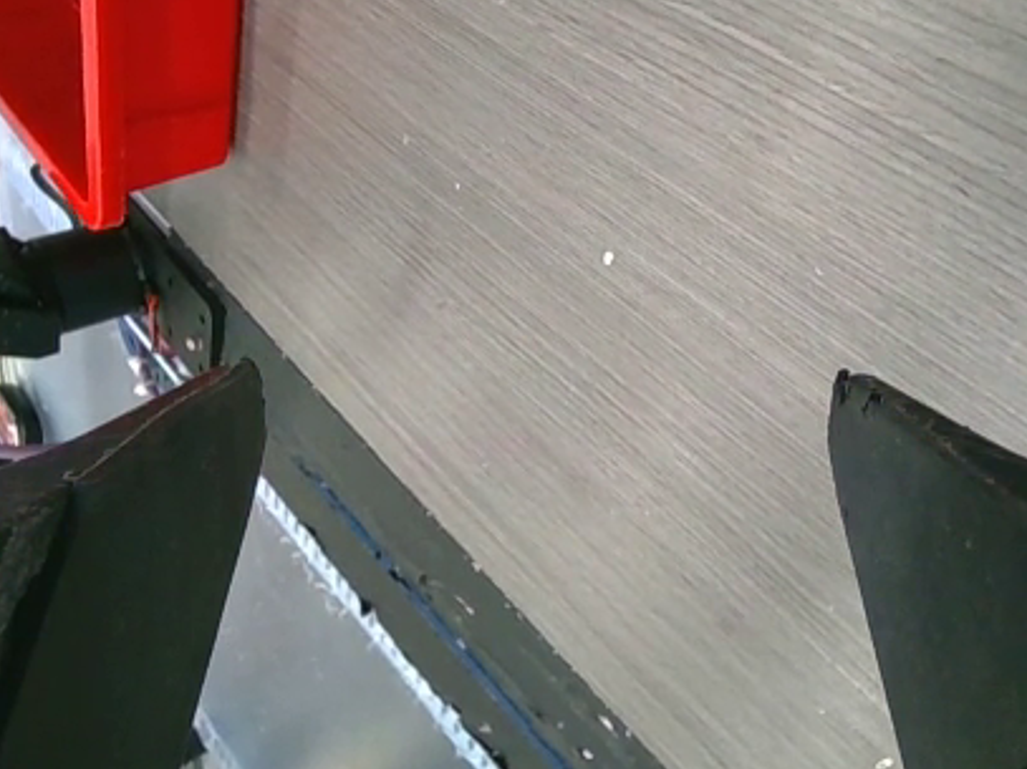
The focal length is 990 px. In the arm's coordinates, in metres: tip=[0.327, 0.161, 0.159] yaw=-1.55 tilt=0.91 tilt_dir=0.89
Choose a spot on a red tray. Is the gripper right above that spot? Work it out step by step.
Red tray: at (112, 79)
Going straight down, the gripper lands at: (953, 211)
Gap right in the image ≈ -0.342 m
Gap up in the image ≈ 0.002 m
Image right, in the arm's axes = (cos(yaw), sin(yaw)) = (cos(-1.55), sin(-1.55)) = (0.021, -1.000)
Image up, in the arm's axes = (-sin(yaw), cos(yaw)) = (1.000, 0.021)
Move = gap right · image right + gap up · image up = -0.342 · (0.021, -1.000) + 0.002 · (1.000, 0.021) = (-0.005, 0.342) m
Target = tip + move = (0.327, 0.161) + (-0.005, 0.342) = (0.322, 0.503) m
Length of the move = √((-0.005)² + 0.342²) = 0.342 m
Lined up (within 0.02 m)? 0.342 ≥ 0.02, so no
